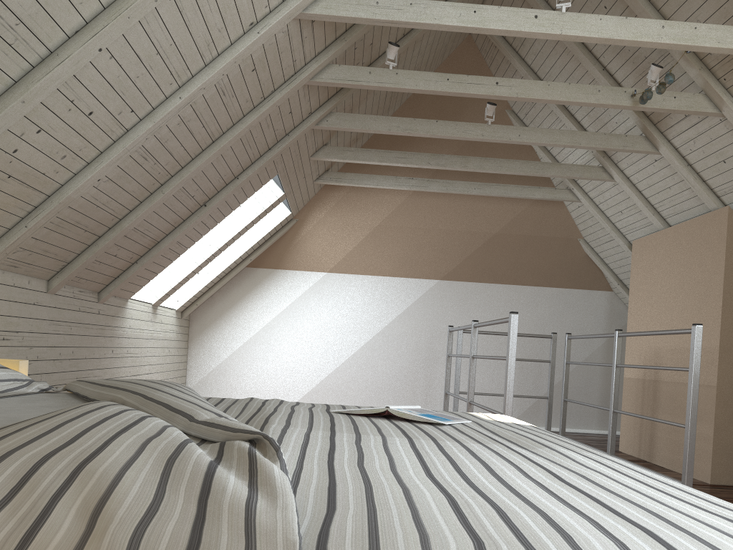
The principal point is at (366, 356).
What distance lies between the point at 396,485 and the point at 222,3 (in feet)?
6.20

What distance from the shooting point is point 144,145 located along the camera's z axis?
2457 mm

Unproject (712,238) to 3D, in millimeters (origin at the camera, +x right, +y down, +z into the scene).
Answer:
(1981, -679, 3604)

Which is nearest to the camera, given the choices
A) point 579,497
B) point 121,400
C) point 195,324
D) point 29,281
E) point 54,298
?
point 579,497

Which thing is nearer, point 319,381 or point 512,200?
point 512,200

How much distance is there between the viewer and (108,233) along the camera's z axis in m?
2.87

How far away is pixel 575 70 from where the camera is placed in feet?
12.4

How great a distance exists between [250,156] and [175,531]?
3131 mm

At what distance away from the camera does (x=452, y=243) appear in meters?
5.42

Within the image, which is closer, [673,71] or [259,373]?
[673,71]

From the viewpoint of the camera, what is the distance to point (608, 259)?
17.4 feet

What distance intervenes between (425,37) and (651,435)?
2.91 metres

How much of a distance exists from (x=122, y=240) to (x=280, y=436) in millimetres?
2424

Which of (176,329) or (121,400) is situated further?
(176,329)

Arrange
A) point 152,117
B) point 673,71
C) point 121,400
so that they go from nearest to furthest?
point 121,400
point 152,117
point 673,71

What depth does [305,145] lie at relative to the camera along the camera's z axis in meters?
3.88

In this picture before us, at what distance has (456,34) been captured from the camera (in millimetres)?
4200

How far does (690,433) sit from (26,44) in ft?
9.03

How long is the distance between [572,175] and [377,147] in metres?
1.53

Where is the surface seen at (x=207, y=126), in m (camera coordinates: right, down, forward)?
(-0.68, -0.99, 2.70)

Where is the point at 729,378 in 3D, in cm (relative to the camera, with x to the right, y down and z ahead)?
(201, 12, 348)

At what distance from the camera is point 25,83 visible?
167 cm

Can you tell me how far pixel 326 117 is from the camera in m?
3.57
